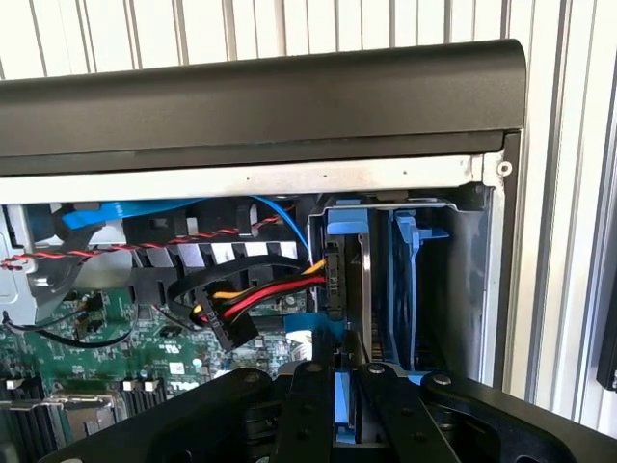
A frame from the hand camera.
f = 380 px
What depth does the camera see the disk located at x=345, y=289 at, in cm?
Around 16.4 centimetres.
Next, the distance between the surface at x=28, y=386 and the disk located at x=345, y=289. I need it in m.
Straight line: 0.363 metres.
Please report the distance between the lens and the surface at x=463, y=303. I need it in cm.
Roughly 18.7 centimetres.
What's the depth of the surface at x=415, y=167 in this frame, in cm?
13.2 centimetres from the camera.
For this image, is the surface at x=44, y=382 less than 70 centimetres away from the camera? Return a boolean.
true
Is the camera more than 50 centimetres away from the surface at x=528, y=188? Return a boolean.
false
